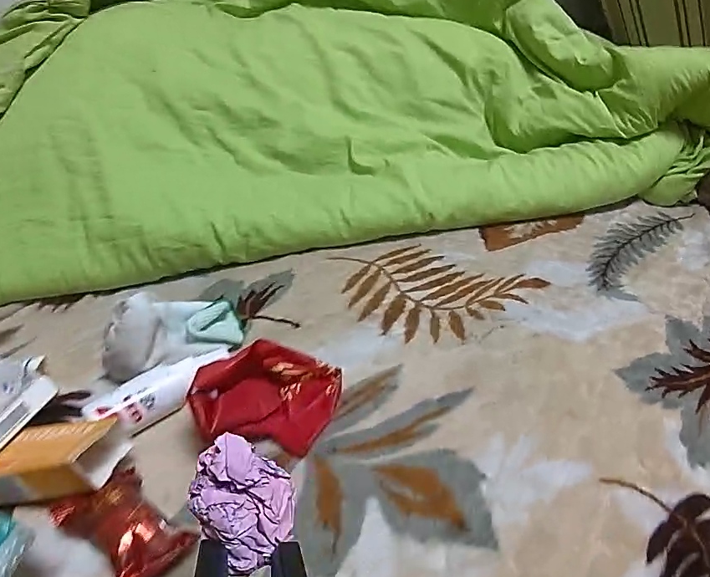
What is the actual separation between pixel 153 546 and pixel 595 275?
1.234ft

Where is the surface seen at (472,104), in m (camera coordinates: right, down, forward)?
(0.146, -0.224, 0.580)

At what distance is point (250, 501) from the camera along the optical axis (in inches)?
4.33

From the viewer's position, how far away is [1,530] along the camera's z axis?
14.4 cm

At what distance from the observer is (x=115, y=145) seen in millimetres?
486

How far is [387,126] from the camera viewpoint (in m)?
0.544

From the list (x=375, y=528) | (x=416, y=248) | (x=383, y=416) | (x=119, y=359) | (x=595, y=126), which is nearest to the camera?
(x=375, y=528)

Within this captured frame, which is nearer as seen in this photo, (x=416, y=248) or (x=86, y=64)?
(x=416, y=248)

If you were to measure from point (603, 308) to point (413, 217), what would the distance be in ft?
0.619

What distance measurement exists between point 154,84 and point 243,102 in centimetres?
10.8

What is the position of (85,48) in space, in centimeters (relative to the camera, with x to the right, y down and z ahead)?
(-30.6, -32.6, 53.5)

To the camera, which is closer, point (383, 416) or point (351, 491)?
point (351, 491)

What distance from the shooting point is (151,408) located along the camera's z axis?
0.278m

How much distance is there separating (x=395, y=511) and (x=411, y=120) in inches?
17.79

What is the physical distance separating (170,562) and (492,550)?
145mm

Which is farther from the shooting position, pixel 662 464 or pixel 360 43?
pixel 360 43

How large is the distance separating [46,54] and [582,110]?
0.630 meters

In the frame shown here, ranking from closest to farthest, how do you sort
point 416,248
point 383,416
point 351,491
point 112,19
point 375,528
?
point 375,528 < point 351,491 < point 383,416 < point 416,248 < point 112,19

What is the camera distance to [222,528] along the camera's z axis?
0.335 feet

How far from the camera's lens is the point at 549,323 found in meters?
0.337

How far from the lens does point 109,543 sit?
182mm

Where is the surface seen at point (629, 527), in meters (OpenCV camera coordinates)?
(0.131, 0.095, 0.192)

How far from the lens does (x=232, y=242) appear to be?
18.05 inches
